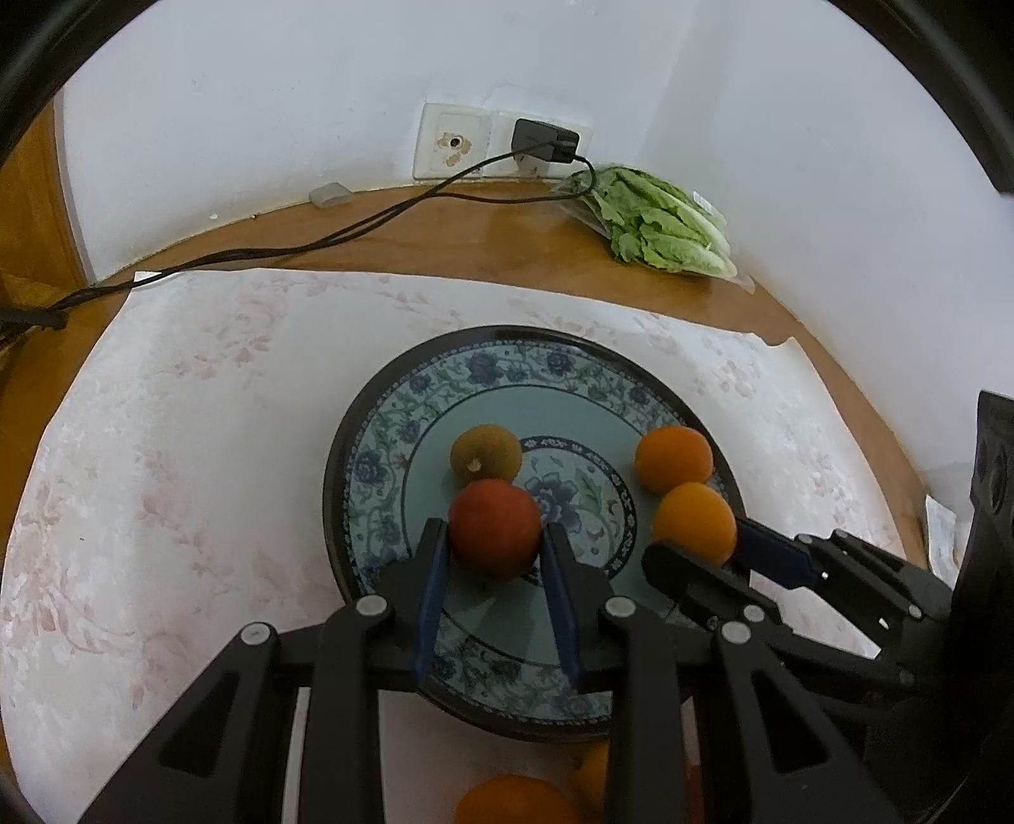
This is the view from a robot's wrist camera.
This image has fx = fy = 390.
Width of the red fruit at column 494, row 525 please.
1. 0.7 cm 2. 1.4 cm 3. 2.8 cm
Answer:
3
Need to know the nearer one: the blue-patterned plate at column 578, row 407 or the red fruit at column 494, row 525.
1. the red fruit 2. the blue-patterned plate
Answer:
1
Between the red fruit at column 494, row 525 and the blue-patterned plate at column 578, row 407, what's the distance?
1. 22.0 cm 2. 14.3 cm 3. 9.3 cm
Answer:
3
